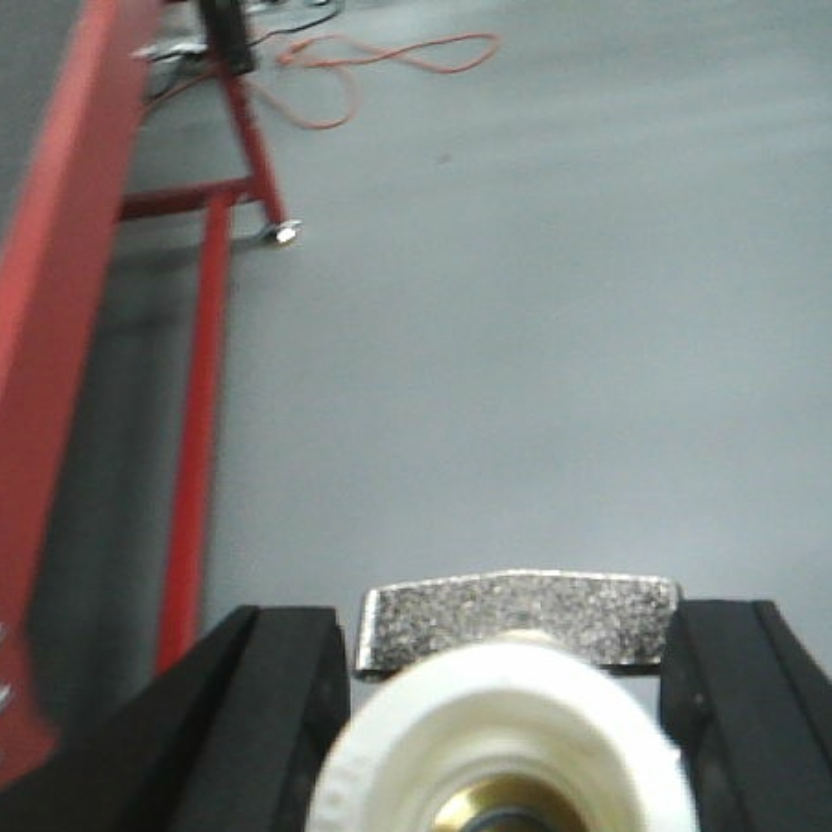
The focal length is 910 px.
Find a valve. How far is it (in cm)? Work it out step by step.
Pixel: (502, 764)
Edges: (327, 758), (679, 758)
Span in the image = 679 - 327 = 352 px
Actual span ≈ 4.5 cm
Distance from the camera = focal length * actual span / span in the image = 910 * 4.5 / 352 = 11.6 cm
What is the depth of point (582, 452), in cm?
146.8
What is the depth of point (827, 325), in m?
1.614
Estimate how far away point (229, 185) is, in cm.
176.0
